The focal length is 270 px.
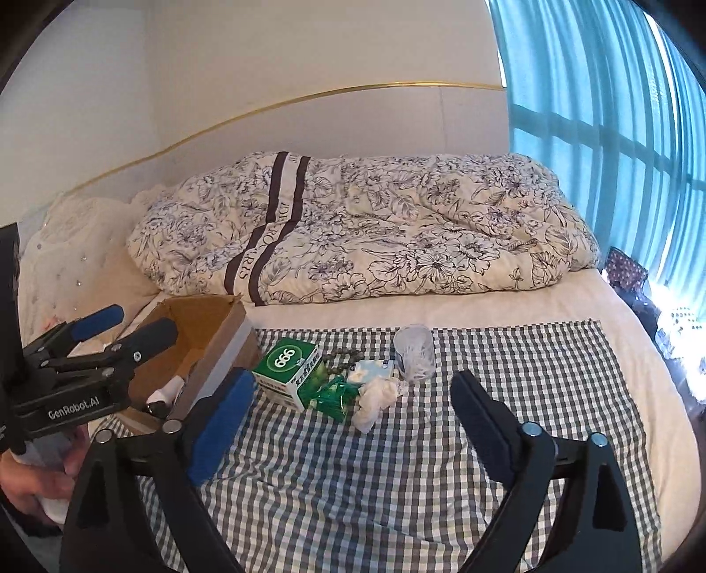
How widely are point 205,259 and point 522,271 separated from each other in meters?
0.885

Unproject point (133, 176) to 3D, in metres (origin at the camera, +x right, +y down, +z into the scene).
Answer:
(-1.350, -0.733, 1.147)

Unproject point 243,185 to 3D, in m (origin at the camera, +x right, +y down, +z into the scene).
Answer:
(-0.400, -0.403, 0.882)

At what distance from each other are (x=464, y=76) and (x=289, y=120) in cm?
88.4

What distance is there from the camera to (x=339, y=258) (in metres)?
0.687

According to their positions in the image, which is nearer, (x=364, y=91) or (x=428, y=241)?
(x=428, y=241)

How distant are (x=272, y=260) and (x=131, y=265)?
664 mm

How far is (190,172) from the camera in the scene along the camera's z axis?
135.9 cm

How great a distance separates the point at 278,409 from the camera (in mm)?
425

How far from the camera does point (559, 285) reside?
1.768 ft

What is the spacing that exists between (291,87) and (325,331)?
123.3 cm

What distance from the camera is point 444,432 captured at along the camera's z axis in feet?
1.106

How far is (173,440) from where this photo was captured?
66 mm

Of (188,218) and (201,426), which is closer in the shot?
(201,426)

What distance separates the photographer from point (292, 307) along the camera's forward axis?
67.4 centimetres

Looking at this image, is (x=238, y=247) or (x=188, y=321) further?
(x=238, y=247)

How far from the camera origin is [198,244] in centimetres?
85.1

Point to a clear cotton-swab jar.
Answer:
[414, 352]
